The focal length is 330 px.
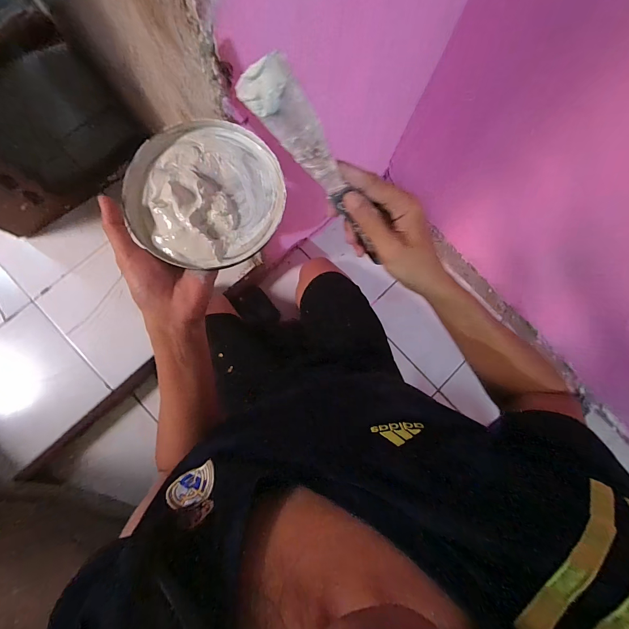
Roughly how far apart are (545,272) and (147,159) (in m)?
0.94

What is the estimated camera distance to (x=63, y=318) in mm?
822

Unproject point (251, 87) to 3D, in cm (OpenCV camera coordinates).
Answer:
(-4.5, -16.3, 23.5)

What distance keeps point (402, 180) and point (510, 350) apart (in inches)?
31.59

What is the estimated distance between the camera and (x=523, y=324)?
98.1 cm

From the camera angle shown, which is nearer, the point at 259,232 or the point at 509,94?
the point at 259,232

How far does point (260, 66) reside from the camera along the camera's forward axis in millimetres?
222

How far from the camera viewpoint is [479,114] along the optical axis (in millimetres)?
769

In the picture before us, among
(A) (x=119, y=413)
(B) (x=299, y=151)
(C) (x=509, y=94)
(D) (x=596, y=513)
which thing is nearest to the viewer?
(D) (x=596, y=513)

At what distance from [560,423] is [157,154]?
46.2 centimetres

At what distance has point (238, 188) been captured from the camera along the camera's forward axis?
32.4cm

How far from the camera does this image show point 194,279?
0.30 m

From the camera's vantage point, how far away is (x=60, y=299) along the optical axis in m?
0.82

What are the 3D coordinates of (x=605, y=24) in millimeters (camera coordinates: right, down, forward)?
(439, -438, 494)

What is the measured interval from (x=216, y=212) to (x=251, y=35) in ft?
0.55

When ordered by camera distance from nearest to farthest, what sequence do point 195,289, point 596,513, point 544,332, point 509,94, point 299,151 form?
point 596,513
point 299,151
point 195,289
point 509,94
point 544,332

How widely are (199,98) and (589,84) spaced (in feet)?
2.11

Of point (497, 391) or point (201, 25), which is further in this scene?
point (497, 391)

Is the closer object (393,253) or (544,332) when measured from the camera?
(393,253)

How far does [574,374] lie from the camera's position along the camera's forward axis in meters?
0.97

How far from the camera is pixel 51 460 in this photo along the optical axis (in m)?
0.76

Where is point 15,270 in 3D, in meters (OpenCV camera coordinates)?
(-0.741, -0.109, 0.810)

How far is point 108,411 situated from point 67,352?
208 millimetres
